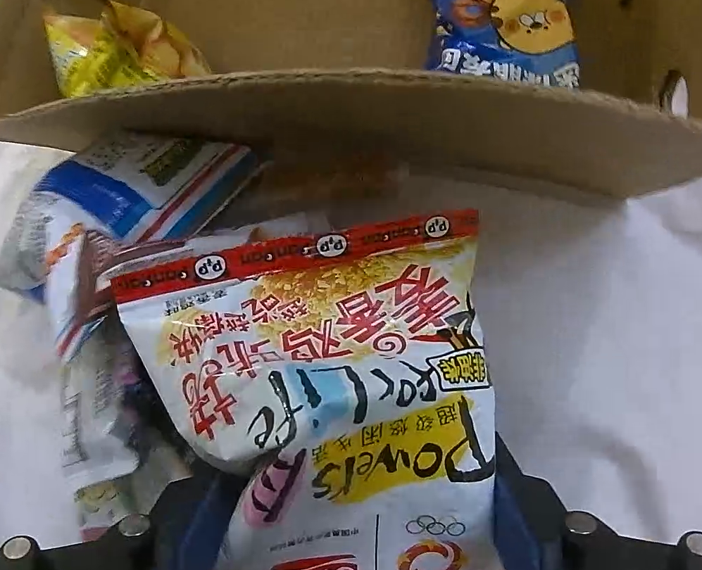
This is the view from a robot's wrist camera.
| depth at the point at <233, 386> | 9 cm. |
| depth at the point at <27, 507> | 17 cm. |
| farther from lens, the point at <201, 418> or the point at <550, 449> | The point at <550, 449>. |
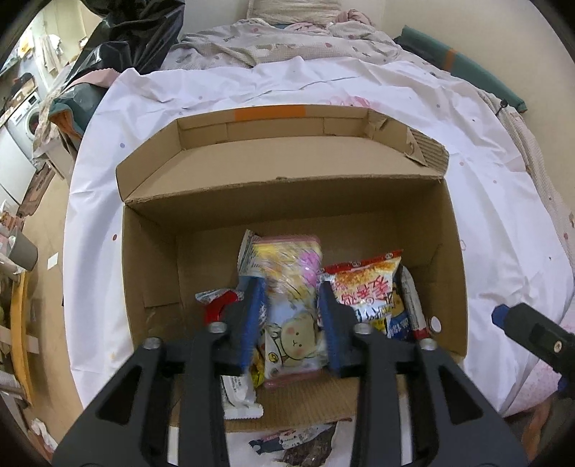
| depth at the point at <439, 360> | 5 cm. |
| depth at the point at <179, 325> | 20 cm. |
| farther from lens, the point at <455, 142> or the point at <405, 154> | The point at <455, 142>. |
